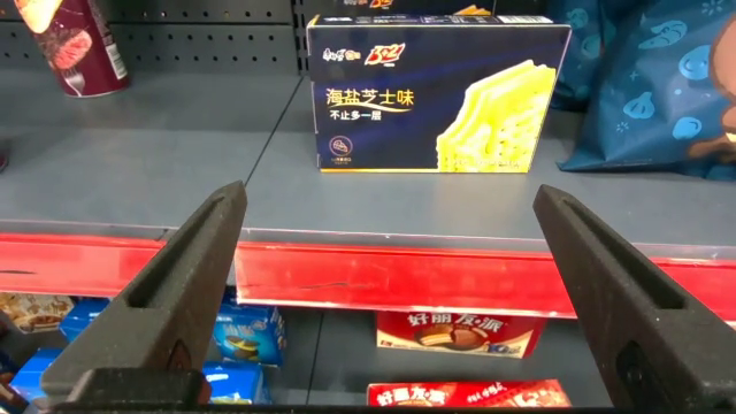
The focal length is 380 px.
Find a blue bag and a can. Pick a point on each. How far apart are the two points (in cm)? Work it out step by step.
Blue bag: at (660, 120), depth ~ 24.7 cm
Can: at (64, 22), depth ~ 34.9 cm
Offset in the image plane ~ 49.0 cm
Depth offset = 34.9 - 24.7 = 10.2 cm
Total distance = sqrt(offset in the image plane**2 + depth offset**2) = sqrt(49.0**2 + 10.2**2) = 50.1 cm
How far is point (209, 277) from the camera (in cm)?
9.2
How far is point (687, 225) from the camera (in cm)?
23.3
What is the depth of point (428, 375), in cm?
57.5
